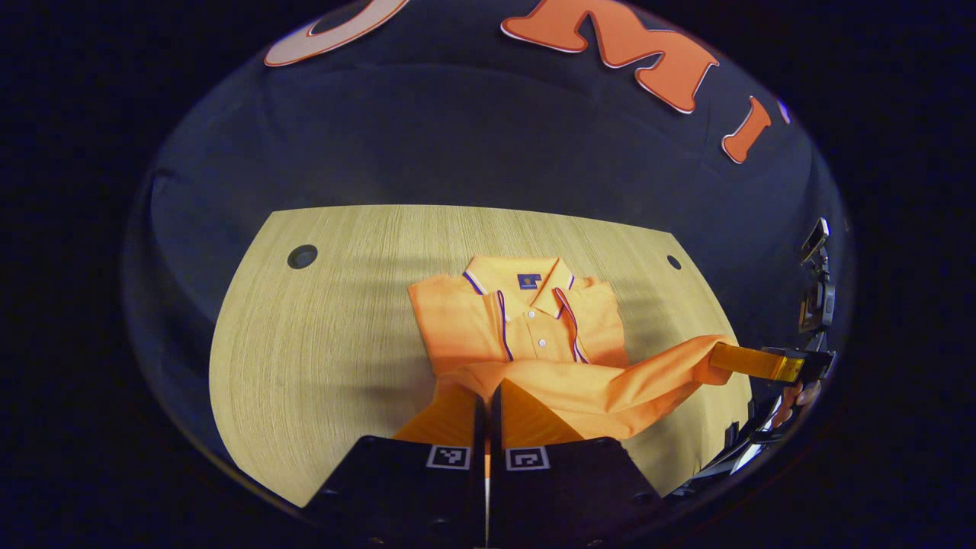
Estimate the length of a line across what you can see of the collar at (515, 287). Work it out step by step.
True size ≈ 15.9 cm
Edges: (471, 286), (569, 289)
Apparent size = √((569 - 471)² + (289 - 286)²) = 98 px
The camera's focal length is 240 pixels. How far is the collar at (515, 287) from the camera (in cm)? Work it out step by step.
Distance = focal length · true size / apparent size = 240 · 15.9 / 98 = 38.9 cm
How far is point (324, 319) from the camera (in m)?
0.268
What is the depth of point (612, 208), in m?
0.522
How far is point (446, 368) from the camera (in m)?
0.263
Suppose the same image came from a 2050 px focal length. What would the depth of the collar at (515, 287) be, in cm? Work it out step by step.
Distance = focal length · true size / apparent size = 2050 · 15.9 / 98 = 332.6 cm
